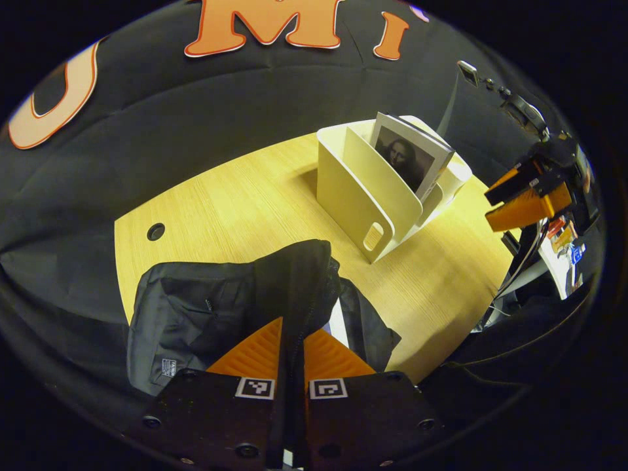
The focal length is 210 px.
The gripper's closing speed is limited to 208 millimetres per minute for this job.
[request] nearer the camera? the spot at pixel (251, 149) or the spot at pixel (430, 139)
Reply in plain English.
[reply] Between the spot at pixel (430, 139) and the spot at pixel (251, 149), the nearer to the camera turns out to be the spot at pixel (430, 139).
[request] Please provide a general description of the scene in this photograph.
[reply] A wide-angle view shows a wooden tabletop holding an upright file organiser and a dark fabric item, with a gripper at the lower edge of the image. Dark drapery hangs behind the table, with large letters attached to it. Another robotic gripper and some cables are visible on the right.
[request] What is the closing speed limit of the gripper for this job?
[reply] The gripper's closing speed is limited to 208 millimetres per minute.
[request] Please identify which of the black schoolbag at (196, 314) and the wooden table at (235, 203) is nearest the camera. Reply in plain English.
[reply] Between the wooden table at (235, 203) and the black schoolbag at (196, 314), the nearer to the camera turns out to be the black schoolbag.
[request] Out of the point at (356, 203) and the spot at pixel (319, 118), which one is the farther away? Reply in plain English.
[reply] Of the point at (356, 203) and the spot at pixel (319, 118), the camera is farther from the spot at pixel (319, 118).
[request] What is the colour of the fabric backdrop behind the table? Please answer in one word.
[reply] Black
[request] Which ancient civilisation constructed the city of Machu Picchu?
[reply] The Inca civilisation
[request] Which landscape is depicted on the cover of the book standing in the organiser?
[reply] The cover depicts a portrait of a person rather than a landscape.
